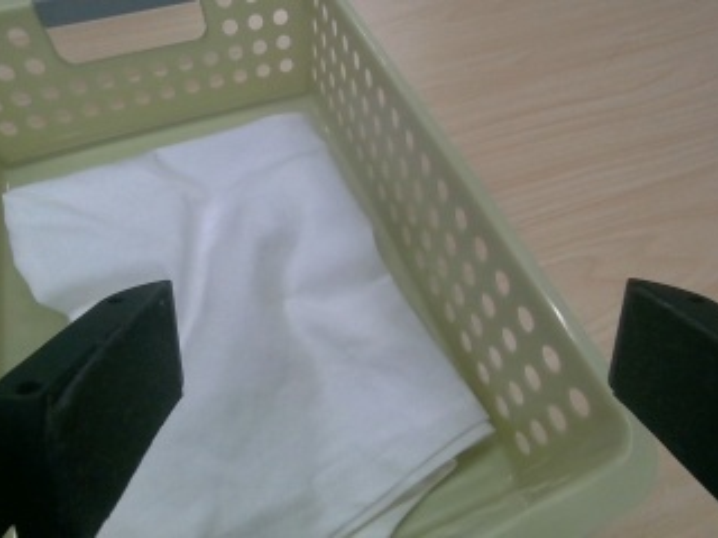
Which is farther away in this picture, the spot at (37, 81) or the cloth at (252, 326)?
That's the spot at (37, 81).
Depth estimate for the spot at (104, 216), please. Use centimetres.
The depth is 23.0 cm.
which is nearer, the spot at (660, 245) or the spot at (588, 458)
The closer one is the spot at (588, 458).
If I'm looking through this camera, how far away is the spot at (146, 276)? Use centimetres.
21.7 cm from the camera.
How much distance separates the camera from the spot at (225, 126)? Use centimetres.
The depth is 30.5 cm.
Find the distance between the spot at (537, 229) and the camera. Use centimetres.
27.1 cm.
